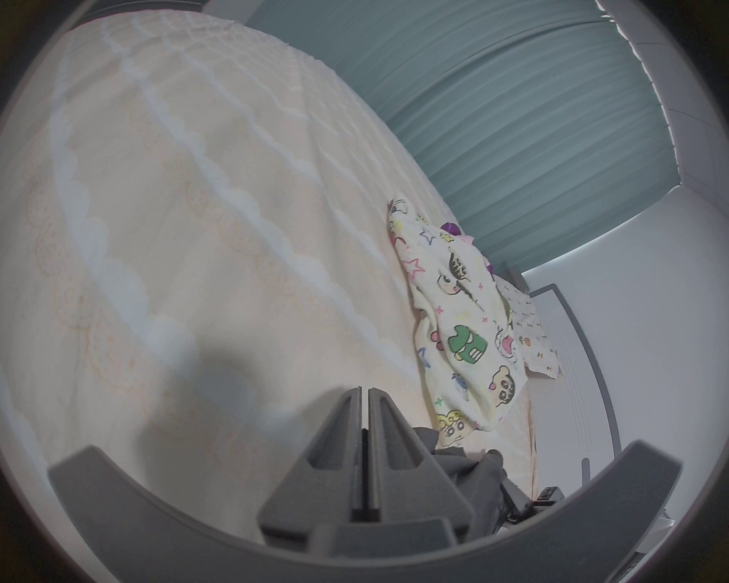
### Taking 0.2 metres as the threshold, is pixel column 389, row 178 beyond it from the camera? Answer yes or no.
Yes

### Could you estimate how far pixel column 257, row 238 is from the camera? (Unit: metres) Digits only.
0.098

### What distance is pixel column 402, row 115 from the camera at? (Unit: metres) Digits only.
1.021

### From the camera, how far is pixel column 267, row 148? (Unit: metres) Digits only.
0.126

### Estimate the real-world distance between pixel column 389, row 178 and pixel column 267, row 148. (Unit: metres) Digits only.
0.257

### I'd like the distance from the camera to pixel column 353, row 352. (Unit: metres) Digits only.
0.121

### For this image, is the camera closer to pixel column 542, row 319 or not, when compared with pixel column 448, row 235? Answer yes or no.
No

